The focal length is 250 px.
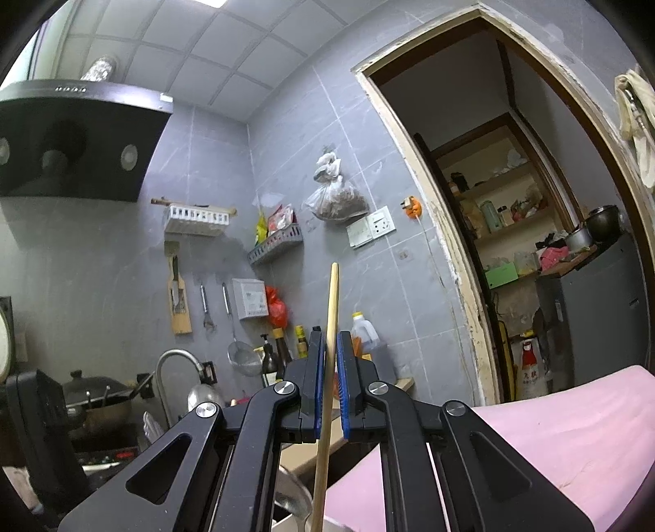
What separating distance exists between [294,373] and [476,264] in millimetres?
1499

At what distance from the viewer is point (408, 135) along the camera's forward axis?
0.765 meters

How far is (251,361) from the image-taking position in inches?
35.19

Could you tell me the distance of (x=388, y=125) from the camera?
772 millimetres

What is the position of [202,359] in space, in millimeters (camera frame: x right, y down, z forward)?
(-430, 302, 774)

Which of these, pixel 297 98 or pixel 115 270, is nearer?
pixel 115 270

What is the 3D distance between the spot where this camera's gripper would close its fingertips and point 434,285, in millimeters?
642

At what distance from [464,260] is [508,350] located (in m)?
1.161

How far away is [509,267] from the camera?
140.7 cm

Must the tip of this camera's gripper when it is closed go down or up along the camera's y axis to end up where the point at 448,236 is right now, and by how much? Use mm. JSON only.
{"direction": "up", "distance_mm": 145}

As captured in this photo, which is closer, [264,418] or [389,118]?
[264,418]

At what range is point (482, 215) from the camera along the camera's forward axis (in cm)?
163.8

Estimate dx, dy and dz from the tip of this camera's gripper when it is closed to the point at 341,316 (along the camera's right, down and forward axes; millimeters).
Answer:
(57, 118, 762)

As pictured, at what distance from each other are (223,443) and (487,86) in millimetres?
2239

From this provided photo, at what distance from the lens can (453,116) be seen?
1540mm

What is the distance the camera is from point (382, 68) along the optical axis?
822mm

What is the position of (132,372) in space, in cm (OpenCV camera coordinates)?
(-60.3, 31.1, 57.4)

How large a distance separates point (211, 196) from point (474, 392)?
4.176 feet

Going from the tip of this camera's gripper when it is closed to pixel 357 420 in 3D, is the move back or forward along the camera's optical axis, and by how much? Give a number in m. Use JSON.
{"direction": "back", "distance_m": 0.058}

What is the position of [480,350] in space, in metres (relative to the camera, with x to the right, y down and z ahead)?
(0.442, 0.218, 0.592)

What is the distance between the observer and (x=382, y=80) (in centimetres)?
88.9

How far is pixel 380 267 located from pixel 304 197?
17.86 inches

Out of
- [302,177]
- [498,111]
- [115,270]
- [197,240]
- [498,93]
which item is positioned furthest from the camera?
[498,111]

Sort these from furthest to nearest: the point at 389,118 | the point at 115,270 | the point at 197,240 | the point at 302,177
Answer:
the point at 302,177
the point at 197,240
the point at 389,118
the point at 115,270

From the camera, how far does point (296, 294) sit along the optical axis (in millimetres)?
1043

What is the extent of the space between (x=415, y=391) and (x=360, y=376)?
0.749 metres

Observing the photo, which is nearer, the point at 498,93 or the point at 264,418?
the point at 264,418
